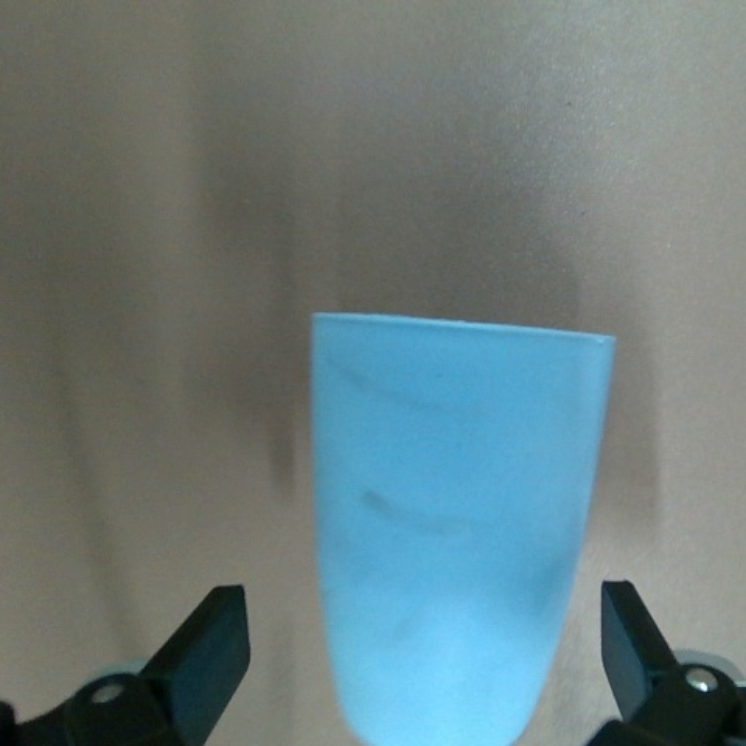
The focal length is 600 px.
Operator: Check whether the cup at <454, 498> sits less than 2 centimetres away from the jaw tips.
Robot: No.
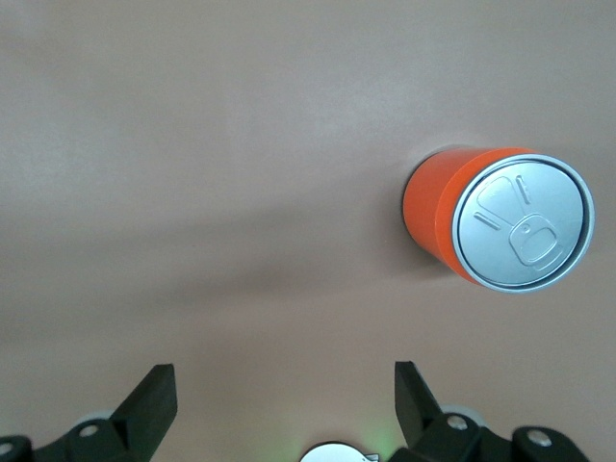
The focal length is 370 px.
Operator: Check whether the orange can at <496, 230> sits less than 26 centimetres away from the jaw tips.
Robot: No.
